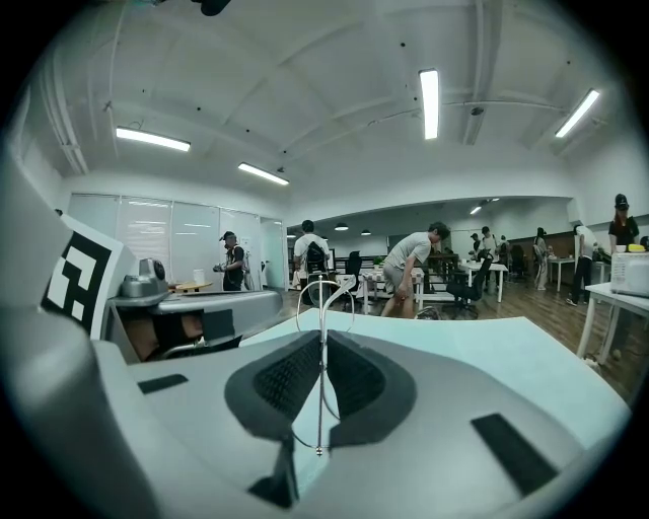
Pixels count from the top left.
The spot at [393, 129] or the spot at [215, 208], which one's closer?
spot at [393, 129]
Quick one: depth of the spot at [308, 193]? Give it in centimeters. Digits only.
424
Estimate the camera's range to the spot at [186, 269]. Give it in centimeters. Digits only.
240
